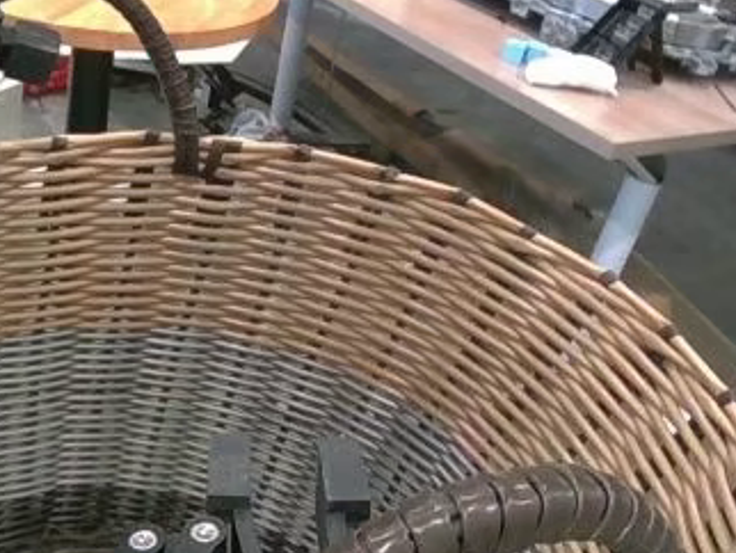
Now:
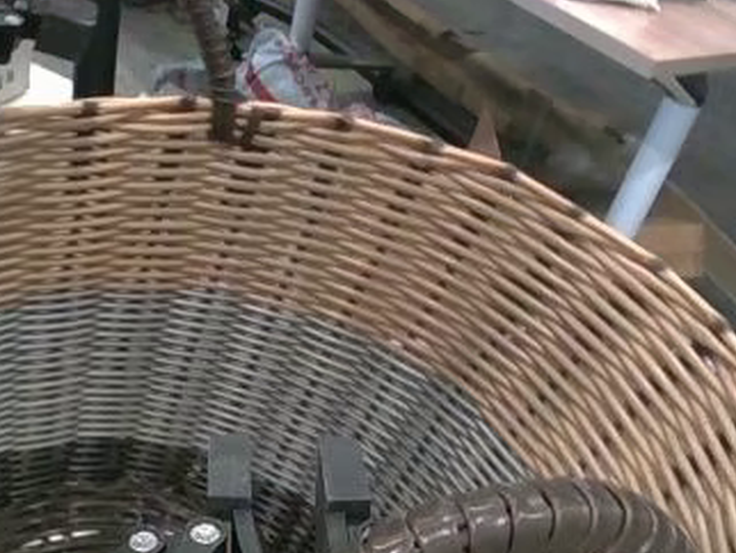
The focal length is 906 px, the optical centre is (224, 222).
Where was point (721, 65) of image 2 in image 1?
[677, 146]
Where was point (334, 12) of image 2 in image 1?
[313, 93]
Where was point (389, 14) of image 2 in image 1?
[365, 94]
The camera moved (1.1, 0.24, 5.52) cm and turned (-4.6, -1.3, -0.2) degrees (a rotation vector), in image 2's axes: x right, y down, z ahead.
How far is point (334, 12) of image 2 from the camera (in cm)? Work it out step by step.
In image 1: (313, 93)
Lens distortion: small
Without the rotation = (313, 93) rotated by (4.6, 1.3, 0.2) degrees = (336, 18)
Parallax in y = 18 - 12 = 6 px, too small to triangulate
Estimated depth ≈ 285.6 cm
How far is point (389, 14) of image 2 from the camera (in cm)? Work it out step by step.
In image 1: (365, 94)
Lens distortion: small
Without the rotation = (365, 94) rotated by (4.6, 1.3, 0.2) degrees = (389, 19)
Parallax in y = 19 - 14 = 5 px, too small to triangulate
Estimated depth ≈ 271.2 cm
